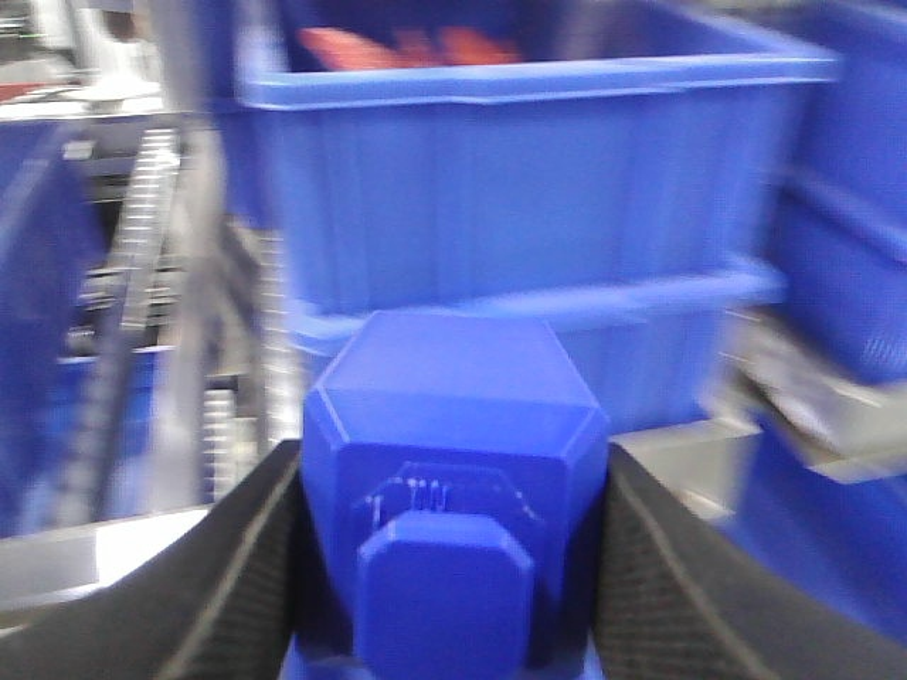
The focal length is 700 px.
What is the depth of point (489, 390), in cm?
10.6
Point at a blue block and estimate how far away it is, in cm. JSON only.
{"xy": [451, 405], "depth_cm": 10.1}
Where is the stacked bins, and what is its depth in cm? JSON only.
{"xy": [539, 184], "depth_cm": 44.7}
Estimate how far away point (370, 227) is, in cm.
43.9
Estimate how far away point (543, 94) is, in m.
0.41
